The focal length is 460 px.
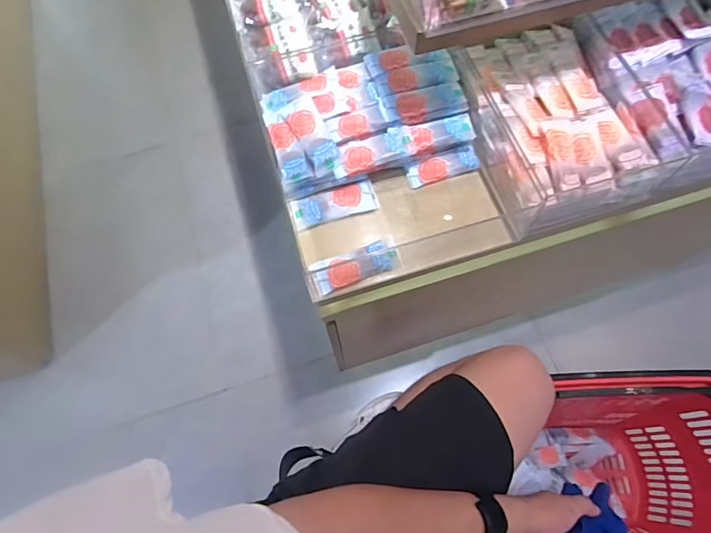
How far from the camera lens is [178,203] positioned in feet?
4.336

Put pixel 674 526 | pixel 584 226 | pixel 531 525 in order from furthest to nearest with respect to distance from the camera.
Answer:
pixel 674 526 → pixel 584 226 → pixel 531 525

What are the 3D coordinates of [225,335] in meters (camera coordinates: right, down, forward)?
(-0.329, 0.174, 1.152)

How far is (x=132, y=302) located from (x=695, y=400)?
1272 millimetres

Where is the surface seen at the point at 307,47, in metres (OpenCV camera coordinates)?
(-0.072, -0.329, 0.686)

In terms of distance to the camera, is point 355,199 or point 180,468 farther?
point 180,468

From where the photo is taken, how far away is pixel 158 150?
54.17 inches

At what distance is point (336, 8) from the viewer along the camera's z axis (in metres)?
0.692

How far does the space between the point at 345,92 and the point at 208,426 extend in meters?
0.824

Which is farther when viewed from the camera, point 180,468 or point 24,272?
point 24,272

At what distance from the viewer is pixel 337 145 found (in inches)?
25.21

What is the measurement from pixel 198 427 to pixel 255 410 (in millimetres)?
137

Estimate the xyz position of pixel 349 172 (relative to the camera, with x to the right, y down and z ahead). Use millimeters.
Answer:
(-8, -130, 627)

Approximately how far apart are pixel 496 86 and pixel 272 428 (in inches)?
34.29

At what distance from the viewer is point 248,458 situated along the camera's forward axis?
106.0 centimetres

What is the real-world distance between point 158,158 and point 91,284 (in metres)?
0.418

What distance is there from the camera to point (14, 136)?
1.252 metres

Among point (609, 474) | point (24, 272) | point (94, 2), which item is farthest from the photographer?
point (94, 2)

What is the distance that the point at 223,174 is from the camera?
1354mm

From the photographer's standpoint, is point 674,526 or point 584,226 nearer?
point 584,226

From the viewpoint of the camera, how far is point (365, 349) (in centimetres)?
106.6

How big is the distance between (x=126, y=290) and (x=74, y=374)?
0.767ft

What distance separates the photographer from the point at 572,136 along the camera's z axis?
1.953 feet
